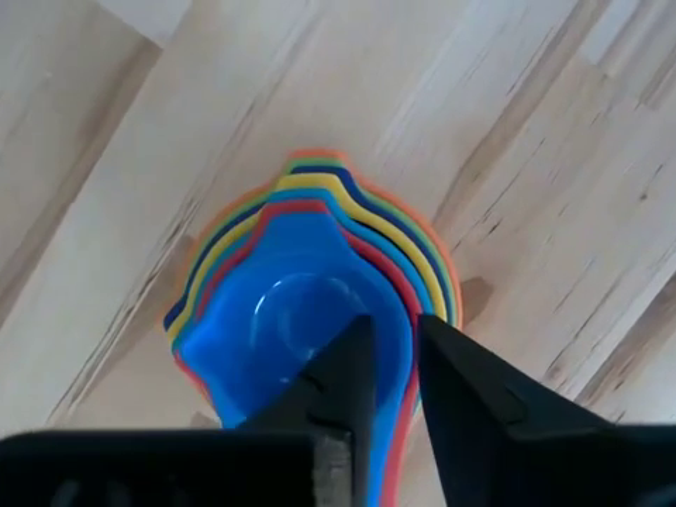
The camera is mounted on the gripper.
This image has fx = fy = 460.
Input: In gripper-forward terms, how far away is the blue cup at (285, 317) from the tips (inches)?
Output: 0.5 inches
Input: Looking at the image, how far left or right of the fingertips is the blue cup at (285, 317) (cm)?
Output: 2.9 centimeters to the left
